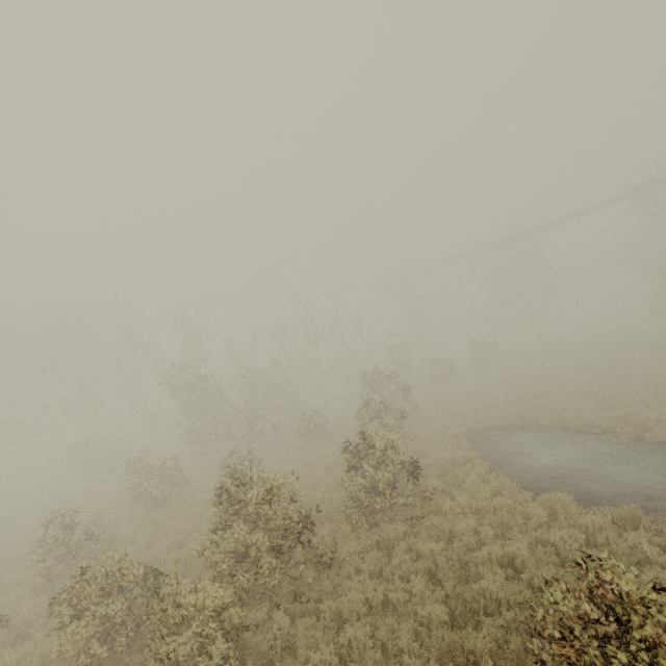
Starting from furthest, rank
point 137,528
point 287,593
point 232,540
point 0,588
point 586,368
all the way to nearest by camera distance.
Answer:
point 586,368, point 137,528, point 0,588, point 287,593, point 232,540

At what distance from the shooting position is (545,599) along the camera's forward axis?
14.9ft

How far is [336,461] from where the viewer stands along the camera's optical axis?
15.9 metres

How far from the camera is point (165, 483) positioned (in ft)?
50.9

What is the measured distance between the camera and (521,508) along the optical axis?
9523 mm

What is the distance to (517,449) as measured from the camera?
14250 millimetres

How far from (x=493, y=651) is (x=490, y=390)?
18.0 meters

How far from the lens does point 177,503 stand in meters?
13.6

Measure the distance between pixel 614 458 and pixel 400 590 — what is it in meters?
9.84

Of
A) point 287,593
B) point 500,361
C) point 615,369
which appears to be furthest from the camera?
point 500,361

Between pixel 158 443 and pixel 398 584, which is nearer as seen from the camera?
pixel 398 584

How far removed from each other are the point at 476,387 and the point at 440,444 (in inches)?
407

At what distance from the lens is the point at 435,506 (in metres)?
10.2

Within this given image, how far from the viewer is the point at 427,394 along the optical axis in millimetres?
26266

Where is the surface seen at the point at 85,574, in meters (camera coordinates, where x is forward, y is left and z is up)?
(7.12, 5.28, -5.17)

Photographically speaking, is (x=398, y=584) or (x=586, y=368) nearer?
(x=398, y=584)

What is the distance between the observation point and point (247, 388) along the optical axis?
24.0m

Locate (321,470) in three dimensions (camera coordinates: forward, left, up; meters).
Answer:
(14.53, 0.52, -6.02)

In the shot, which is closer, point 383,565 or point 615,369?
point 383,565

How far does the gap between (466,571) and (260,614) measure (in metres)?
4.87
